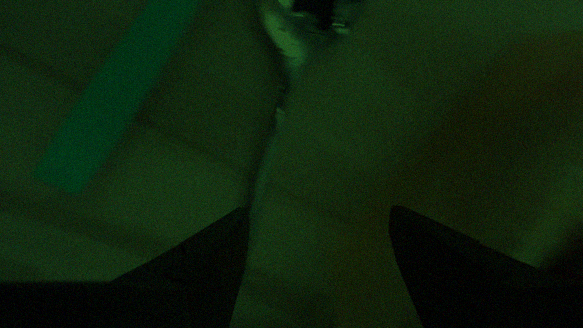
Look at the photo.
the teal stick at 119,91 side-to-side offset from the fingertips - left 0.079 m
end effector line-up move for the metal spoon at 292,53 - left 0.011 m; up 0.058 m
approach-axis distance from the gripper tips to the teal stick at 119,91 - 0.021 m
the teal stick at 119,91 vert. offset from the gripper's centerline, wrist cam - up 0.044 m
